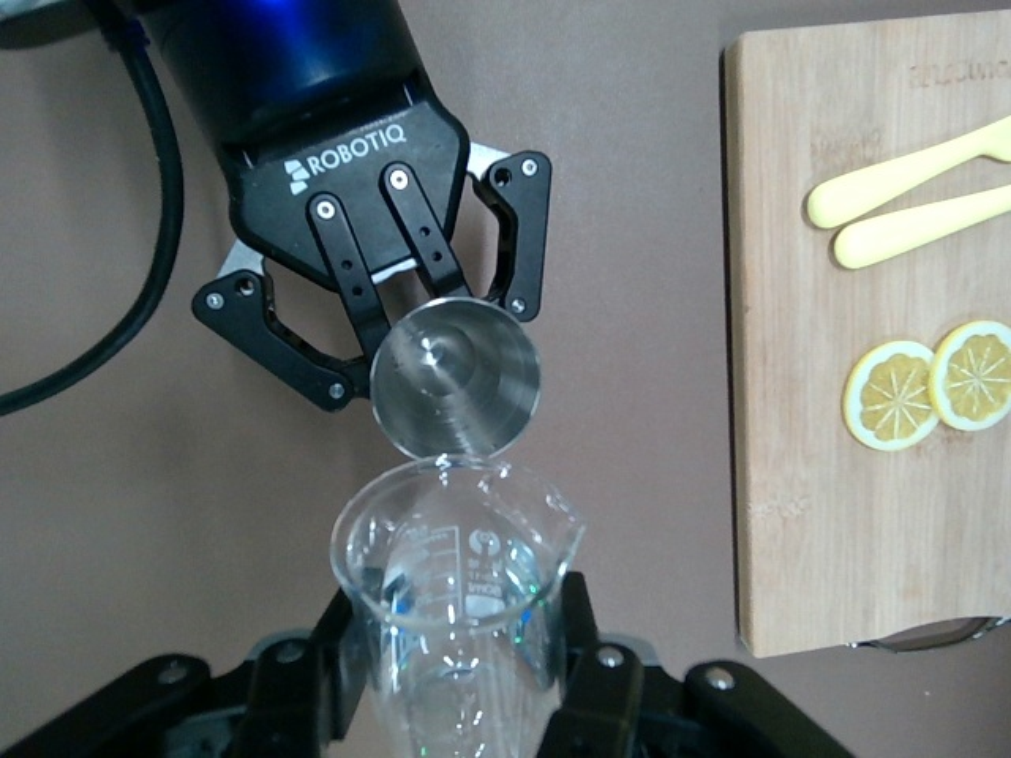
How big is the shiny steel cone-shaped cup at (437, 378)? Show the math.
Actual size ≈ 4.0 cm
Edge pixels: (372, 378), (539, 378)
Apparent size = 539 − 372 = 167 px
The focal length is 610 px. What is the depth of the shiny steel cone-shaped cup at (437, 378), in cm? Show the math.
Distance from the camera = focal length × actual size ÷ apparent size = 610 × 4.0 ÷ 167 = 14.6 cm
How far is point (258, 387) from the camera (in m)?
0.30
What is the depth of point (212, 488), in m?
0.31
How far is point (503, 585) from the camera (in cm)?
14.9
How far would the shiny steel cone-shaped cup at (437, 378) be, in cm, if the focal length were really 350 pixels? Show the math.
Distance from the camera = focal length × actual size ÷ apparent size = 350 × 4.0 ÷ 167 = 8.4 cm
